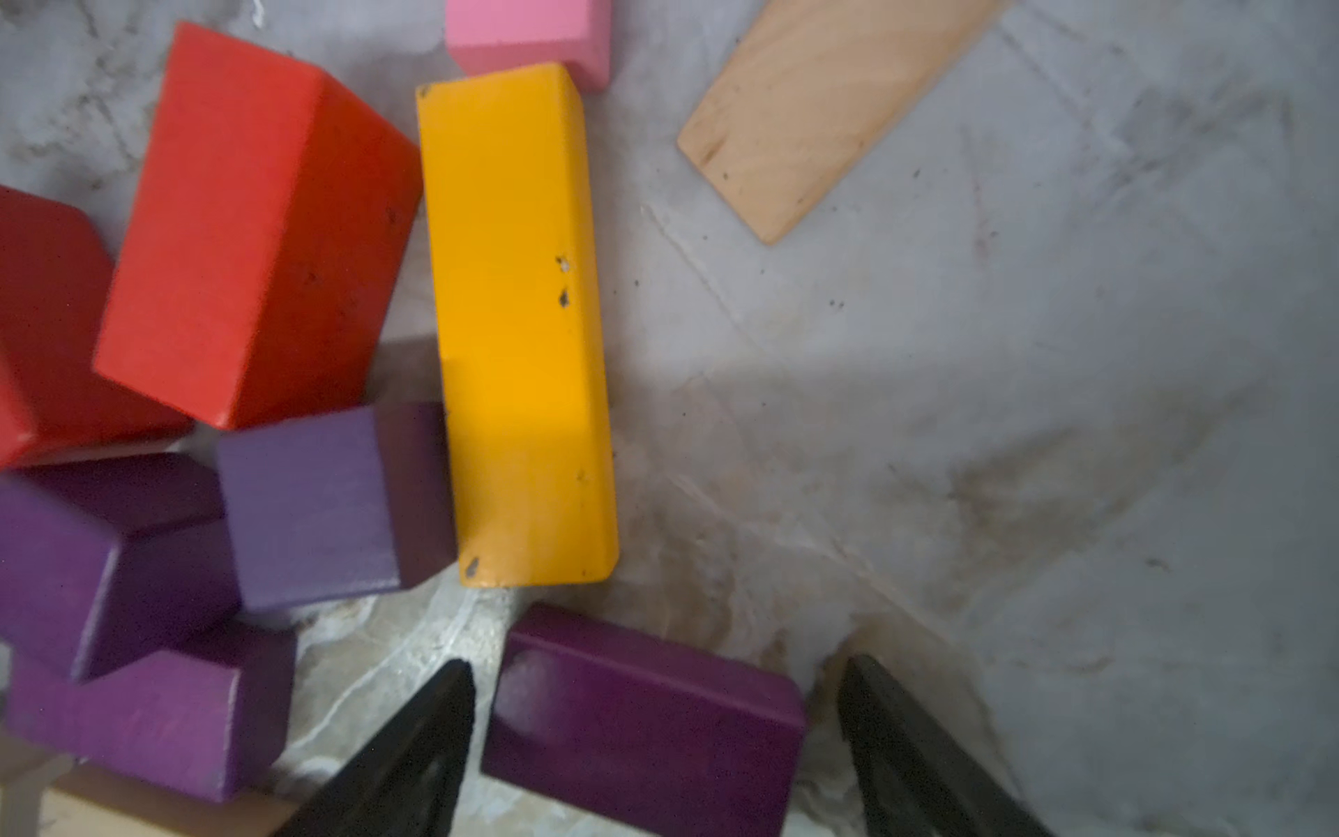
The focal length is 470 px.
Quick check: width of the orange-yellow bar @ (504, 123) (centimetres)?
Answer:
Approx. 3.0 centimetres
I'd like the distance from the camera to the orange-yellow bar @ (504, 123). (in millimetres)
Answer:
Approx. 86 millimetres
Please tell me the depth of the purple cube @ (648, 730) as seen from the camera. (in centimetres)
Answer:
Approx. 8.9 centimetres
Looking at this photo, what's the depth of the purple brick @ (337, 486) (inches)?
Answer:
Approx. 3.1 inches
